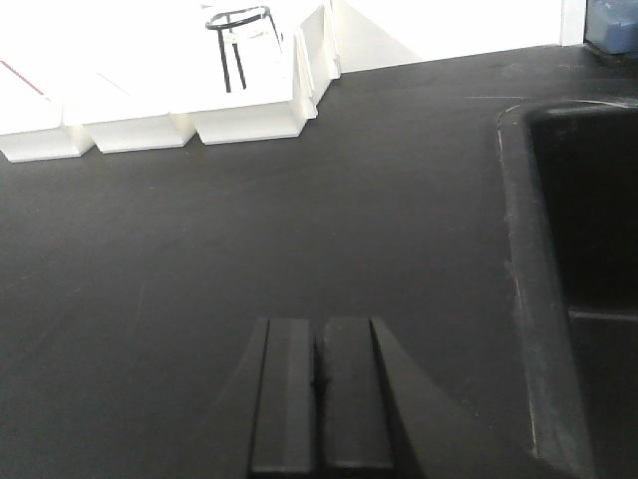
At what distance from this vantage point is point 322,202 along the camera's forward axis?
44.3 centimetres

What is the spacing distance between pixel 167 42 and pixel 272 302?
59.4 centimetres

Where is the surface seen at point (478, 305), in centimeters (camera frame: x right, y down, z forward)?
(9.7, 5.0, 30.3)

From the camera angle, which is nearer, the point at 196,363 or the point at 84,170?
the point at 196,363

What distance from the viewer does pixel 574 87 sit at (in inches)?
20.64

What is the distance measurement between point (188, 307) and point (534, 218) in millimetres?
259

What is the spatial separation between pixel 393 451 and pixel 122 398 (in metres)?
0.269

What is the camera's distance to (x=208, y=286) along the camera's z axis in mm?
377

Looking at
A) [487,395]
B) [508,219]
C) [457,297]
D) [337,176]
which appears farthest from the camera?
[337,176]

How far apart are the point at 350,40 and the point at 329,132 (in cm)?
22.4

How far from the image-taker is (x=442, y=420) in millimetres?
77

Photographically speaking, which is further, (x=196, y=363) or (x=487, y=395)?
(x=196, y=363)

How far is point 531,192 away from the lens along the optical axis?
0.386 meters

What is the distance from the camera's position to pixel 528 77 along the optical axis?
1.867ft

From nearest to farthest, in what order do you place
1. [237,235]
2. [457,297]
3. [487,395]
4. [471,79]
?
[487,395] < [457,297] < [237,235] < [471,79]

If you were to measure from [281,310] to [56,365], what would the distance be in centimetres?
15.8

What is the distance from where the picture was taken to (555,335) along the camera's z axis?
10.73 inches

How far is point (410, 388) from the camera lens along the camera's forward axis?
0.087m

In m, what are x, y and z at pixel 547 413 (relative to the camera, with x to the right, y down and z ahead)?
(0.108, 0.090, 0.236)

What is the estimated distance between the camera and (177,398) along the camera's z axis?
0.965 feet

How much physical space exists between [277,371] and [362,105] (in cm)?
54.4

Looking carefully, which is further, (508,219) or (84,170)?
(84,170)

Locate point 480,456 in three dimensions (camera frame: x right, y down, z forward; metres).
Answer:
(0.022, 0.032, 0.068)
